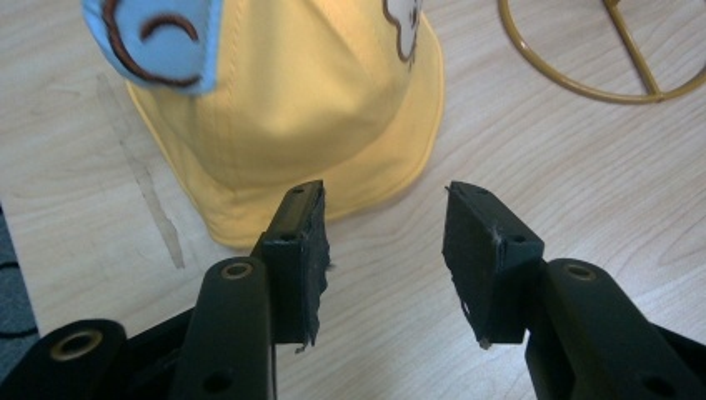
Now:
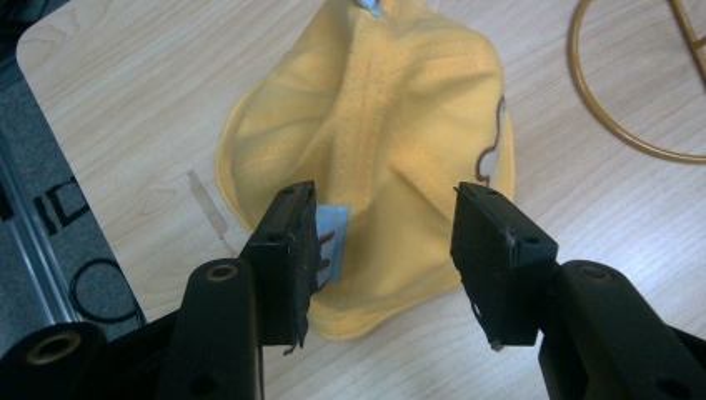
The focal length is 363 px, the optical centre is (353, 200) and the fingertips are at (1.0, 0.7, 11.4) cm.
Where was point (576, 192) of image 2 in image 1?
[504, 122]
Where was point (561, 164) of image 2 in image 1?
[492, 94]
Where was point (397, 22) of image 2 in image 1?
out of view
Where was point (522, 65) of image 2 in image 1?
[456, 8]
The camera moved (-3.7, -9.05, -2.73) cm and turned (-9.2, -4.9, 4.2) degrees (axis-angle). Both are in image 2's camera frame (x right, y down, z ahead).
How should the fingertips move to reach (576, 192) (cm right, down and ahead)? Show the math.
Match in image 1: (504, 122)
Lens distortion: small
With the camera's turn undone = (504, 122) rotated by (9.2, 4.9, -4.2) degrees = (542, 40)
Disparity in y = 40 - 192 = -152 px
Pixels from centre = 40 - 200 = -160 px
Depth = (focal length · move down - pixels from centre · move ahead) / disparity = (363 · (-9.05) - (-160) · (-2.73)) / (-152) = (-3285.15 - 436.8) / (-152) = -3721.95 / (-152) = 24.5 cm
Right of the camera ≈ 15.3 cm
Down from the camera ≈ -0.5 cm
Offset = (right, down, depth) - fingertips = (15.3, -0.5, 24.5) - (1.0, 0.7, 11.4) = (14.3, -1.2, 13.1) cm
Between the fingers? no
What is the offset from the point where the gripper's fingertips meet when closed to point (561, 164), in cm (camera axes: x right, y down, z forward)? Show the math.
Match in image 1: (492, 94)
Lens distortion: small
With the camera's turn undone = (492, 94) rotated by (9.2, 4.9, -4.2) degrees = (528, 9)
Disparity in y = 9 - 164 = -155 px
Pixels from centre = 9 - 200 = -191 px
Depth = (focal length · move down - pixels from centre · move ahead) / disparity = (363 · (-9.05) - (-191) · (-2.73)) / (-155) = (-3285.15 - 521.43) / (-155) = -3806.58 / (-155) = 24.6 cm
Right of the camera ≈ 14.3 cm
Down from the camera ≈ -2.5 cm
Offset = (right, down, depth) - fingertips = (14.3, -2.5, 24.6) - (1.0, 0.7, 11.4) = (13.3, -3.2, 13.2) cm
Between the fingers? no
